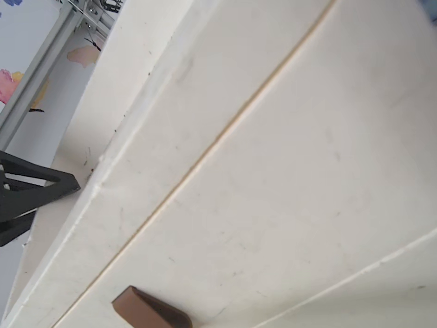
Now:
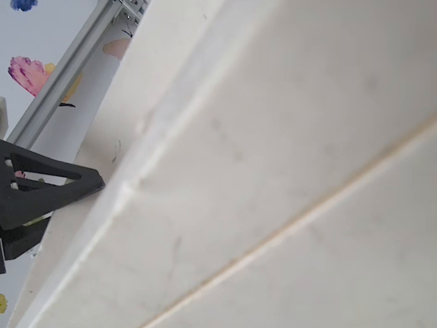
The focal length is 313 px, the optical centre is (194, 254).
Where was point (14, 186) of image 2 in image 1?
[6, 186]
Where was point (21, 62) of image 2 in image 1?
out of view
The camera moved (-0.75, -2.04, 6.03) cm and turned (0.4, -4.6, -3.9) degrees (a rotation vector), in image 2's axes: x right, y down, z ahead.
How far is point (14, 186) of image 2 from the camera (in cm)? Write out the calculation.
In image 1: (6, 186)
Lens distortion: small, but non-square pixels can throw off triangulation
Depth ≈ 19.5 cm
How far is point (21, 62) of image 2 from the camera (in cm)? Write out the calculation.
In image 1: out of view, so can't triangulate
Depth ≈ 54.0 cm
